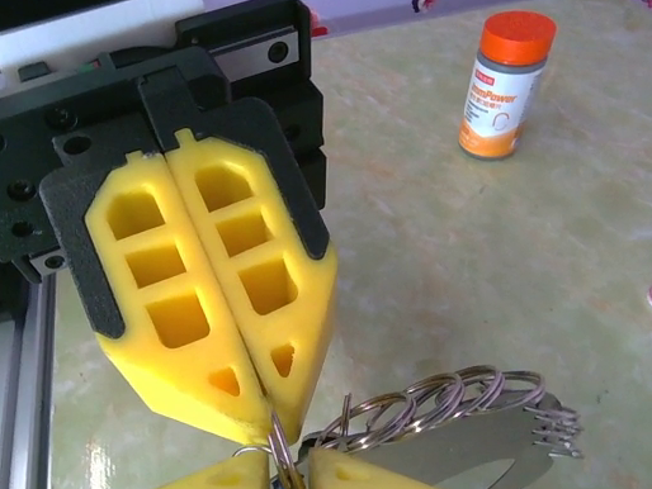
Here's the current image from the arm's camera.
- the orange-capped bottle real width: 0.051 metres
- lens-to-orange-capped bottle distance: 0.359 metres
